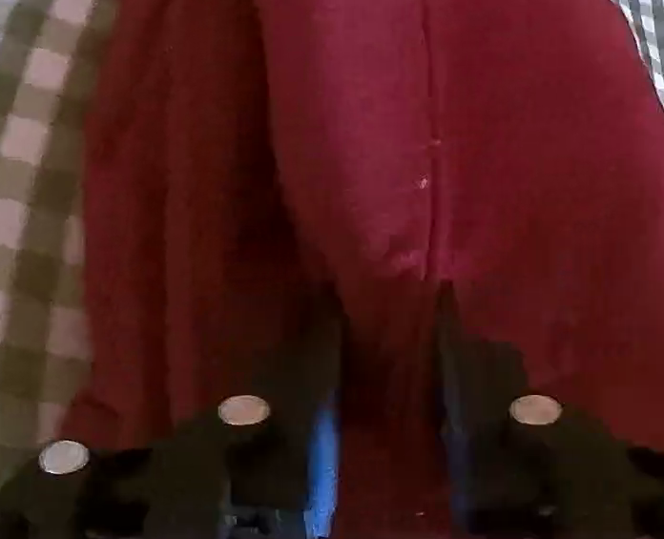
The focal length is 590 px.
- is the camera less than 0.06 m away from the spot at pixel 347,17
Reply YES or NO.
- NO.
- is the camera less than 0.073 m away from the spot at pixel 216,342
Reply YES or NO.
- NO.
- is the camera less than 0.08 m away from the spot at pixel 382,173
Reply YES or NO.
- NO.
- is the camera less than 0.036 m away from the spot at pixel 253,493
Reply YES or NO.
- NO.
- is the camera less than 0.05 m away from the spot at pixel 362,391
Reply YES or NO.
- NO.
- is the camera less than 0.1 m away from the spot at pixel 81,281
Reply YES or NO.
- NO.
